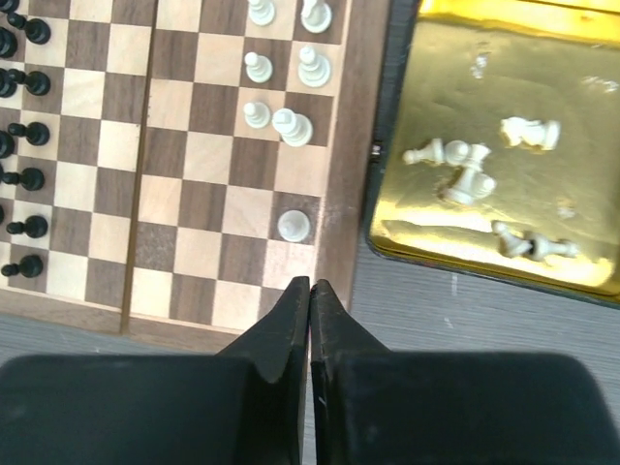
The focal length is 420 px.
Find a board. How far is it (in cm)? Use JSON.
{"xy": [163, 199], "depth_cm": 27.1}
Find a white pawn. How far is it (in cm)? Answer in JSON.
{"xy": [314, 63], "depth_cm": 22.9}
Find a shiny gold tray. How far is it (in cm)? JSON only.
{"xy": [616, 70], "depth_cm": 25.3}
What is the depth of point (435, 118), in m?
0.267
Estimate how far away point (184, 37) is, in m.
0.261
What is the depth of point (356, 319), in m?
0.289
